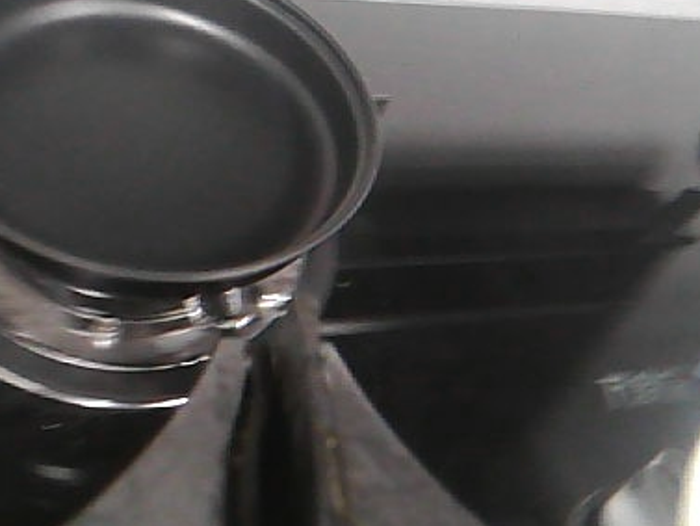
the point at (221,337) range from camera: 347 millimeters
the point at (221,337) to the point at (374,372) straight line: 66 millimeters
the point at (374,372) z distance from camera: 372 millimeters
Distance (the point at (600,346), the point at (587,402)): 31 millimeters
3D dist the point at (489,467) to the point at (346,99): 151 millimeters
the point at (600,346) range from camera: 411 millimeters
